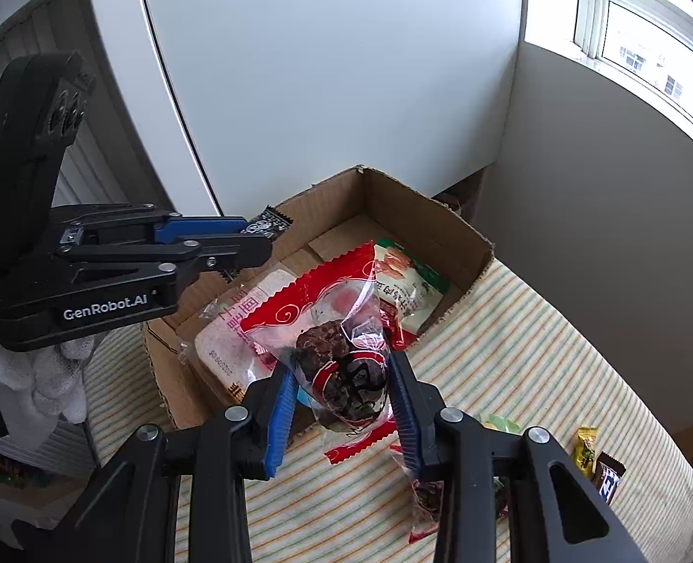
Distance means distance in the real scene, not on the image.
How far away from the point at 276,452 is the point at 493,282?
257 millimetres

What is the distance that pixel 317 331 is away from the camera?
112 mm

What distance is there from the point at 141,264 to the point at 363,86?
31.5 cm

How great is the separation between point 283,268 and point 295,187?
13.5 cm

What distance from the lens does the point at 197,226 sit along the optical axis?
15.8 centimetres

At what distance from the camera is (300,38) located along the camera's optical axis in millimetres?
214

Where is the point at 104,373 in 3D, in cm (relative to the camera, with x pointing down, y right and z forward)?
(9.9, -25.6, 23.0)

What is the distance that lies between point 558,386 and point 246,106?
0.378 meters

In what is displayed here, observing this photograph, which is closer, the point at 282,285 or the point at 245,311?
the point at 245,311

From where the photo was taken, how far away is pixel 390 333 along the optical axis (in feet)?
0.705

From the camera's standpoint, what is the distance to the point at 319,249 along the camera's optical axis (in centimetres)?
30.0

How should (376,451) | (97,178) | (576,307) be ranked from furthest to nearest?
(576,307) → (97,178) → (376,451)

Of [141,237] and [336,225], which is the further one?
[336,225]

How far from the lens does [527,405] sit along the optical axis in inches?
7.78

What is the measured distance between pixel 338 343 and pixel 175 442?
0.065m

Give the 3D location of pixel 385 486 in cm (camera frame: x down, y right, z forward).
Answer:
(14.5, 2.9, 17.5)

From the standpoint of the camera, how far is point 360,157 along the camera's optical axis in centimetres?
37.2

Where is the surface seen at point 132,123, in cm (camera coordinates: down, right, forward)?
(-12.6, -16.9, 16.8)

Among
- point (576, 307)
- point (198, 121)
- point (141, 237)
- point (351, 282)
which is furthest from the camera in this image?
point (576, 307)

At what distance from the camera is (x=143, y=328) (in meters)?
0.189

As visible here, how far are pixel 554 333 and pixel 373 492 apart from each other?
0.210 m

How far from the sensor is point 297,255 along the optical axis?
0.301 metres
